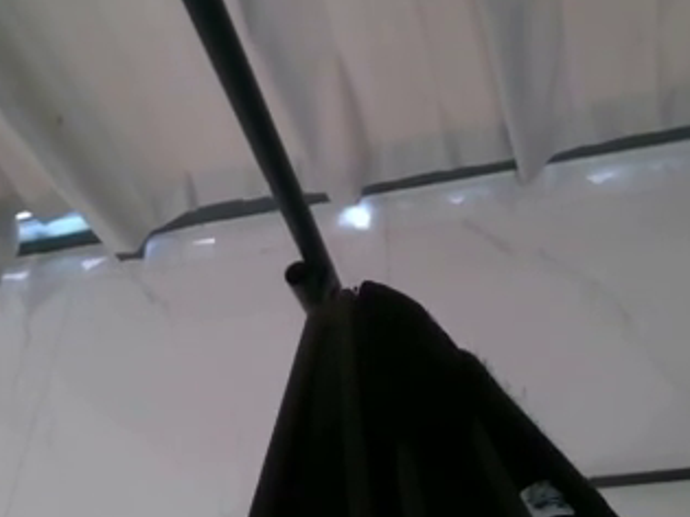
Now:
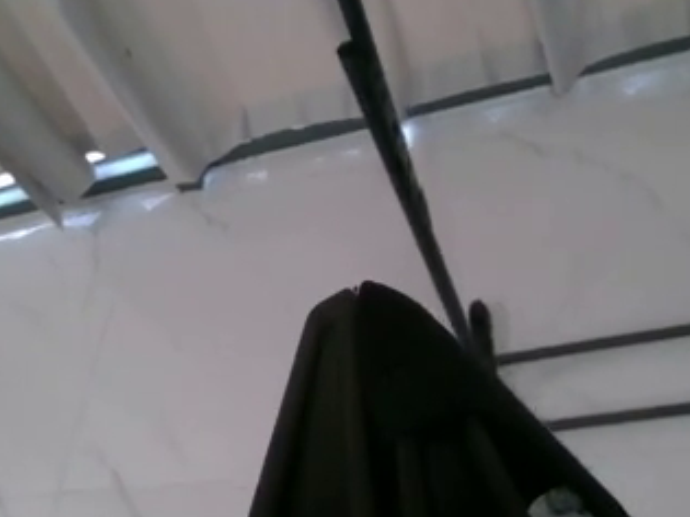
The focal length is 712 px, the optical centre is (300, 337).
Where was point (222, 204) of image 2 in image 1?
[165, 278]
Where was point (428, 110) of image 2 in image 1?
[386, 189]
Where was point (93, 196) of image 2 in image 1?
[25, 255]
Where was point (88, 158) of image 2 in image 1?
[17, 219]
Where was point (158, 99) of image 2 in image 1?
[94, 167]
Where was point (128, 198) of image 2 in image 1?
[63, 261]
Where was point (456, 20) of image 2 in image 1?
[419, 101]
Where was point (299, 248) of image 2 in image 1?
[246, 339]
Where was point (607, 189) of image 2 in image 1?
[575, 299]
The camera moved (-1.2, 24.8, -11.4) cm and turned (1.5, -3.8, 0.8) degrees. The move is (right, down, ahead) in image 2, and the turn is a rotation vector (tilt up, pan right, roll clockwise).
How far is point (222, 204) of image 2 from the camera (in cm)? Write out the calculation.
In image 1: (165, 278)
Lens distortion: small
Corrected for the turn = (165, 278) rotated by (-1.5, 3.8, -0.8) degrees = (213, 299)
Disparity in y = 299 − 204 = 95 px
Pixels from centre = 299 − 337 = -38 px
Depth = (focal length × move down − pixels from centre × move ahead) ÷ disparity = (712 × 24.8 − (-38) × (-11.4)) ÷ 95 = (17657.6 − 433.2) ÷ 95 = 17224.4 ÷ 95 = 181.3 cm
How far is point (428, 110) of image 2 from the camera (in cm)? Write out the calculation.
In image 1: (386, 189)
Lens distortion: small
Corrected for the turn = (386, 189) rotated by (-1.5, 3.8, -0.8) degrees = (432, 205)
Disparity in y = 205 − 110 = 95 px
Pixels from centre = 205 − 337 = -132 px
Depth = (focal length × move down − pixels from centre × move ahead) ÷ disparity = (712 × 24.8 − (-132) × (-11.4)) ÷ 95 = (17657.6 − 1504.8) ÷ 95 = 16152.8 ÷ 95 = 170.0 cm
